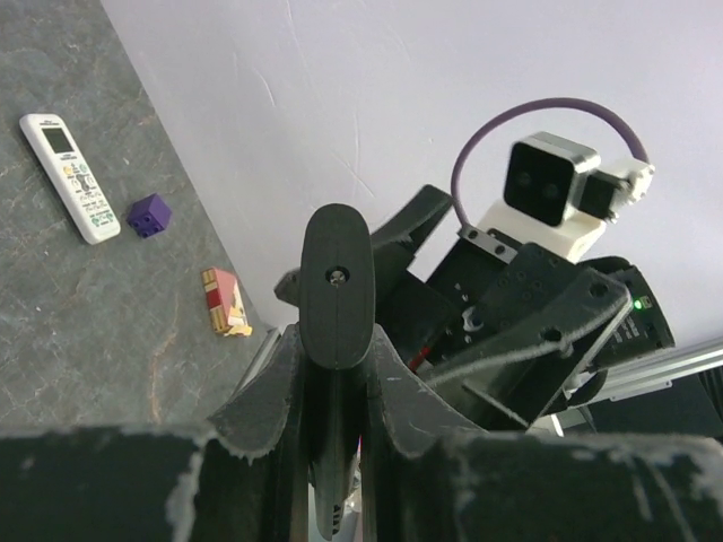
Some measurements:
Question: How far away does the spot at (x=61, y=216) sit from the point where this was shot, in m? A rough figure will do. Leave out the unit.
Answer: 0.46

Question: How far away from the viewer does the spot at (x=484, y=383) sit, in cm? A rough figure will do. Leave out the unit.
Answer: 21

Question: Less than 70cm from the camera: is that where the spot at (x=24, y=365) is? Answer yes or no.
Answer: yes

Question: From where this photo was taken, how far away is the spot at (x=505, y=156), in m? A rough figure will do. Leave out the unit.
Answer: 0.75

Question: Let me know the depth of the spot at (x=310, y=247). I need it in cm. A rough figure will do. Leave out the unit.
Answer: 10

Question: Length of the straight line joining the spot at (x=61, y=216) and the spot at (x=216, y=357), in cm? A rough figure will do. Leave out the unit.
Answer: 26

